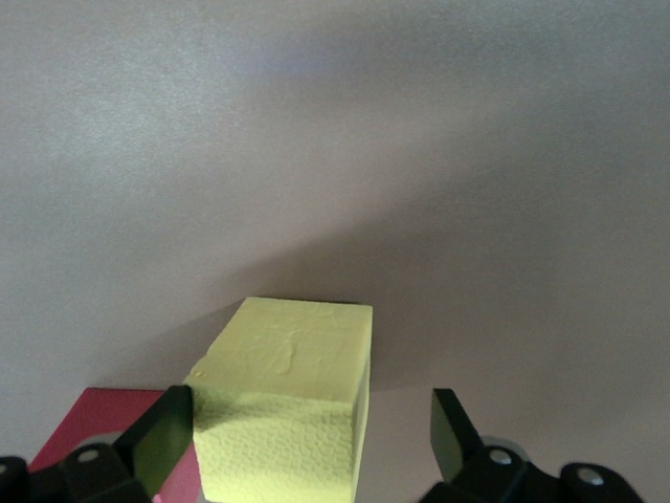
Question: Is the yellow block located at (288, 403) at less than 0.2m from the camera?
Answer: yes

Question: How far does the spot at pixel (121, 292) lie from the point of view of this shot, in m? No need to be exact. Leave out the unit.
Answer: 0.19

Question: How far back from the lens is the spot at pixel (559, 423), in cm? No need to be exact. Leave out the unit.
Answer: 24

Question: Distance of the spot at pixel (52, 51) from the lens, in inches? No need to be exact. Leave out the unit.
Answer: 6

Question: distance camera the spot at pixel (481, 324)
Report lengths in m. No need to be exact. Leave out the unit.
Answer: 0.21

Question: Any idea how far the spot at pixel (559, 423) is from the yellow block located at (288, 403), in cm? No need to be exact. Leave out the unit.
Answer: 18

